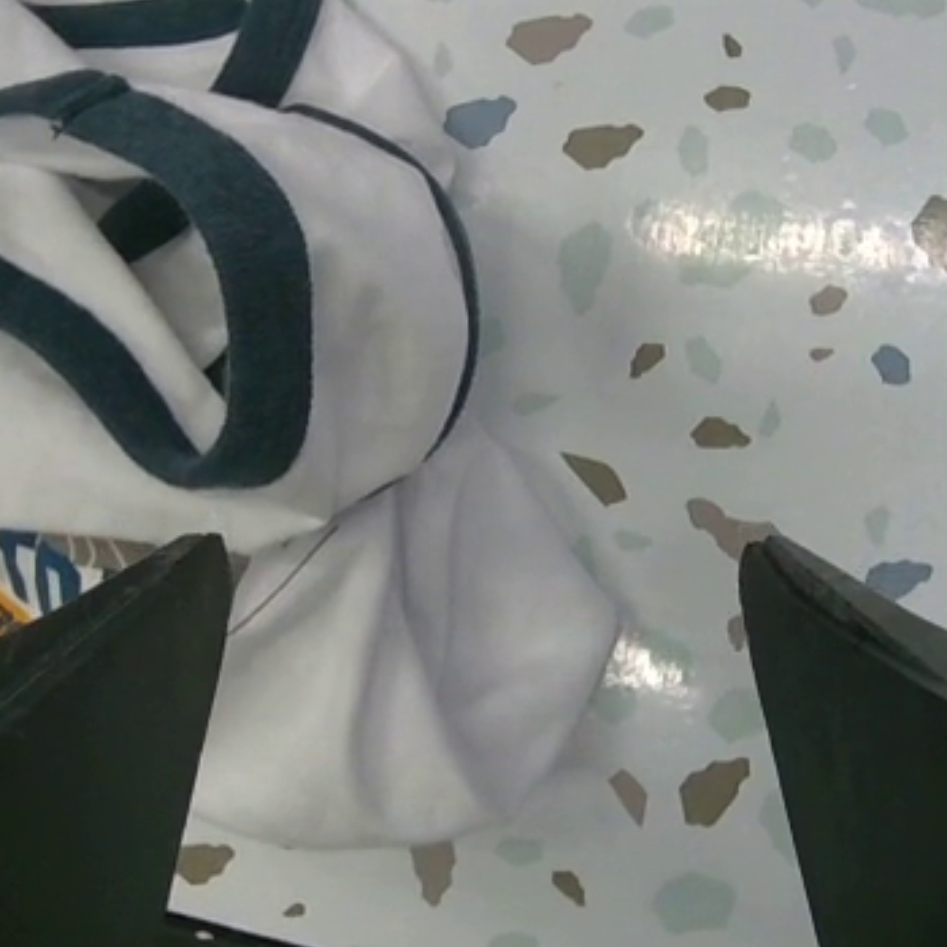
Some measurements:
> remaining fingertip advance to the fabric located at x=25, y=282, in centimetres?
Roughly 8.2 cm ahead of the tips.
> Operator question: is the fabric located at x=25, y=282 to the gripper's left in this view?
Yep.
